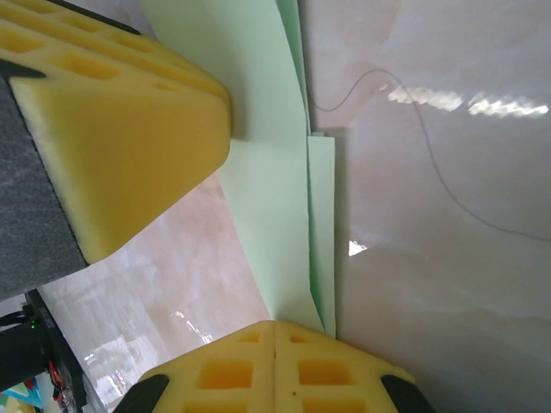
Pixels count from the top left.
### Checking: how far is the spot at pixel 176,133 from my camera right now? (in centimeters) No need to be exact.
6 cm

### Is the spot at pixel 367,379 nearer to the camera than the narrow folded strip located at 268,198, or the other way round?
The spot at pixel 367,379

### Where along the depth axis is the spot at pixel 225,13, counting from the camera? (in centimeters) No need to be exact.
7 cm

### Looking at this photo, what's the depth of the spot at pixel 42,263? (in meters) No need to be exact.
0.05 m

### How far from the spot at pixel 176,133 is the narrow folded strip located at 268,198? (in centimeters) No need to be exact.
3 cm

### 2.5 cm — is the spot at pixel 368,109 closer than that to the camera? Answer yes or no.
No

